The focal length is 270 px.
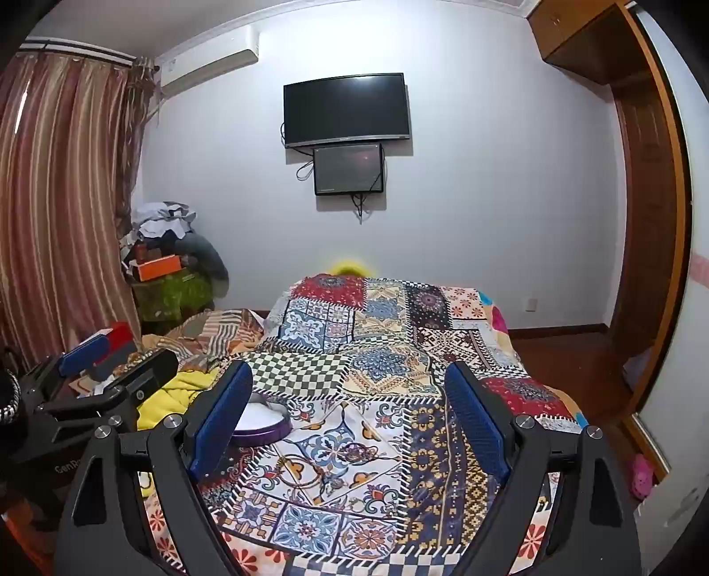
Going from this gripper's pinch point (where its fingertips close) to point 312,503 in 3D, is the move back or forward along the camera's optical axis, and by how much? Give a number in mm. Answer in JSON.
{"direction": "forward", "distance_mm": 124}

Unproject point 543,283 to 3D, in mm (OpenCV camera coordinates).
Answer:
(1345, -63, 1511)

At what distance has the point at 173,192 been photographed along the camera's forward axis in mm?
1655

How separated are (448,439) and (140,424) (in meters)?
0.603

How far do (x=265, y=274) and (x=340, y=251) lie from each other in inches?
21.09

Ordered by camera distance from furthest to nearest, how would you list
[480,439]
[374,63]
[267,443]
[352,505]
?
[374,63] → [267,443] → [352,505] → [480,439]

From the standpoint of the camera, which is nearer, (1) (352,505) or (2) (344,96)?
(1) (352,505)

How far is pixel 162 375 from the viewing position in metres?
0.123

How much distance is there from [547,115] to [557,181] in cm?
46.4

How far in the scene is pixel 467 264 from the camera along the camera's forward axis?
1.559 metres

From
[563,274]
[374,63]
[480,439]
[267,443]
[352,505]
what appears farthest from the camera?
[563,274]

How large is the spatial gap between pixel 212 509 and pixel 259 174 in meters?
1.715

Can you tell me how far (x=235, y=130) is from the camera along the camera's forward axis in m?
1.481

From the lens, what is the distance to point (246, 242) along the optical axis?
5.612 feet

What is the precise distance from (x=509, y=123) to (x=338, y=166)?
1.118m

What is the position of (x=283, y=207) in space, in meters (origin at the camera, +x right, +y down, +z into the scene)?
(-0.385, -0.528, 1.607)

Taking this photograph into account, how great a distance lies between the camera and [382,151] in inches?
53.69

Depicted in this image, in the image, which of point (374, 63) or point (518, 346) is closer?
point (374, 63)

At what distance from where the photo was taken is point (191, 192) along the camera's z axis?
5.387 ft

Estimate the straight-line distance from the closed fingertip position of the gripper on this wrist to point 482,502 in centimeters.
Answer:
24.0

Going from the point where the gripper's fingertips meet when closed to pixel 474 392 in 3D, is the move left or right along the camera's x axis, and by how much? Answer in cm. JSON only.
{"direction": "right", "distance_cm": 5.0}

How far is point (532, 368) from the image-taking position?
1.324 m

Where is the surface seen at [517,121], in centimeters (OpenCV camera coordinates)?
(107.0, -106.7, 120.2)

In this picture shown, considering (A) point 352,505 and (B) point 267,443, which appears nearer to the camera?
(A) point 352,505

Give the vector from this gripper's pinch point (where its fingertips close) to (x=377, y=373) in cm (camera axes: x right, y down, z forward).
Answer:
(5.7, 11.3, 36.1)

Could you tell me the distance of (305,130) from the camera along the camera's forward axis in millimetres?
1380

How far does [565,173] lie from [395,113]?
46.76 inches
